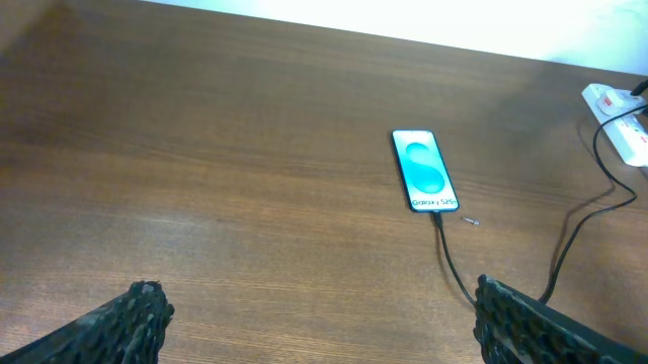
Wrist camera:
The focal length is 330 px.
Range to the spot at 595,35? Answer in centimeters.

71.7cm

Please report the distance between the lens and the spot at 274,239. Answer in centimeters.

42.9cm

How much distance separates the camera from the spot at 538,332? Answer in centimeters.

7.0cm

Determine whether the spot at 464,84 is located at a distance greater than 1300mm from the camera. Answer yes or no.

no

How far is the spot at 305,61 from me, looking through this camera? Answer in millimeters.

649mm

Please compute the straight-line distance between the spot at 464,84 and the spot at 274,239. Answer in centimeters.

50.8cm

